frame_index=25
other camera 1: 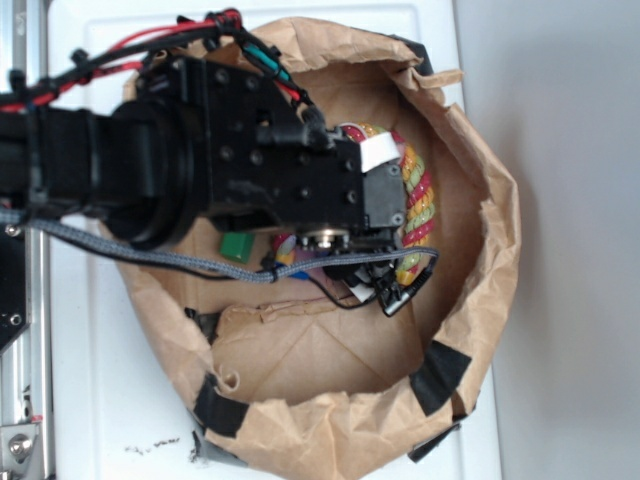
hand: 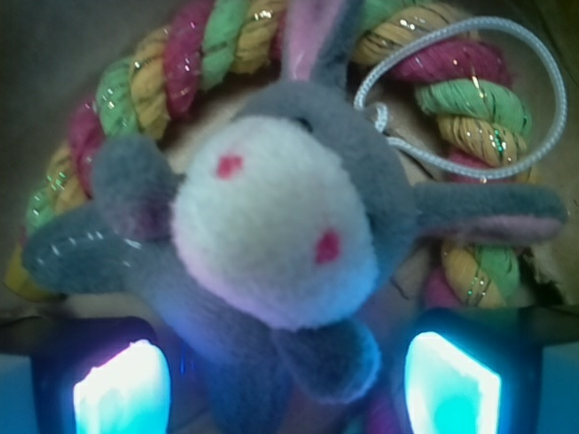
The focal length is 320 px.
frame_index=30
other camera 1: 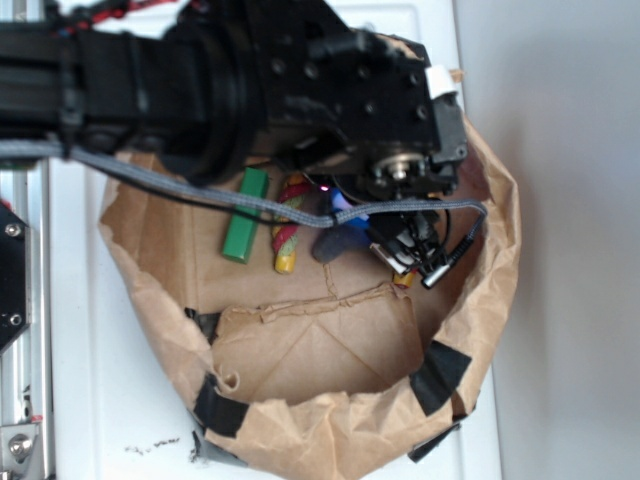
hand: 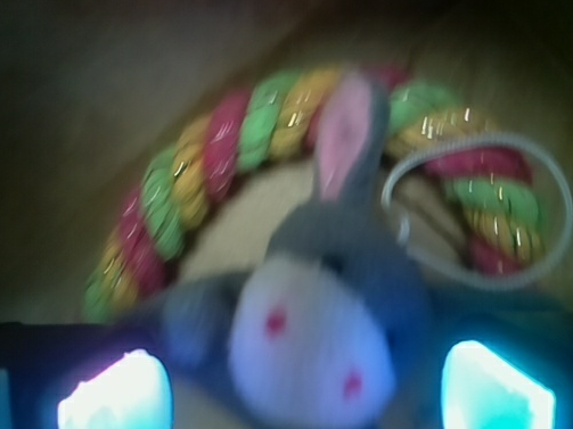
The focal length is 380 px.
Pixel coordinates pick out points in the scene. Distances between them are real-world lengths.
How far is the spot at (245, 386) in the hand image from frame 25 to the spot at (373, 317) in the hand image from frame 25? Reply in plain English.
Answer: It comes to 1.4 inches.
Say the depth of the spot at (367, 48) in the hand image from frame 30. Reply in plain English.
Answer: Maybe 3.8 inches.
